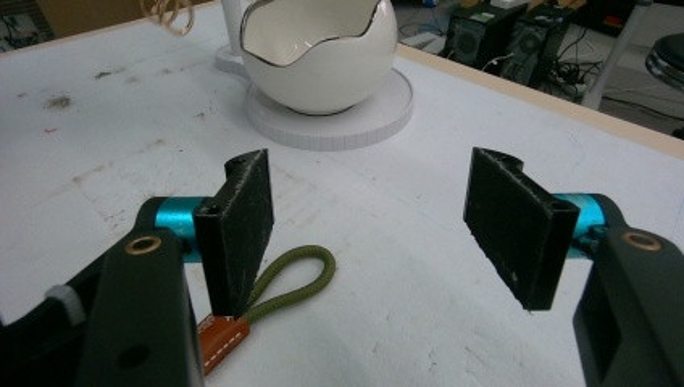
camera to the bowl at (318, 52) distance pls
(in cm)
That's 25.0 centimetres.
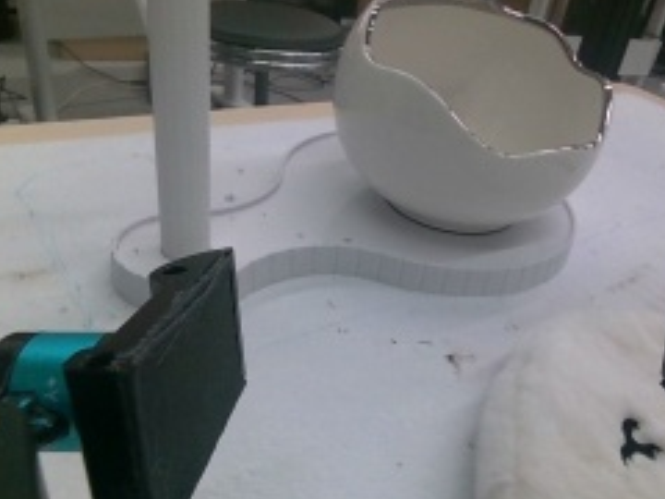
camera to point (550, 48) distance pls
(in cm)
That's 31.4 centimetres.
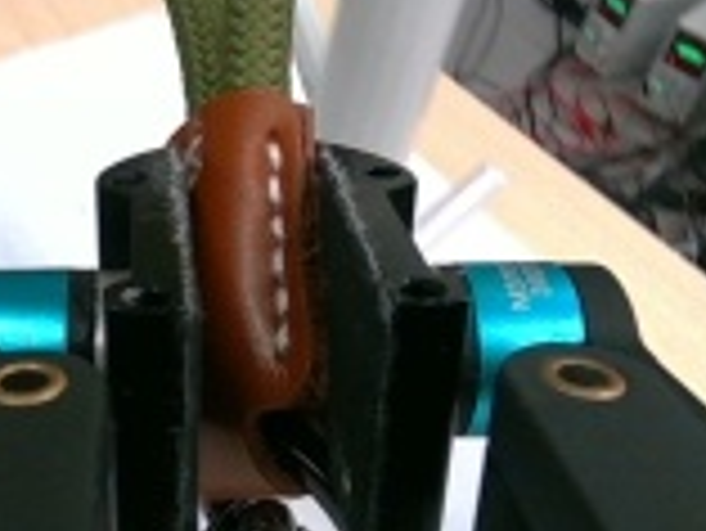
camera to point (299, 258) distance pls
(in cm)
That's 10.5 centimetres.
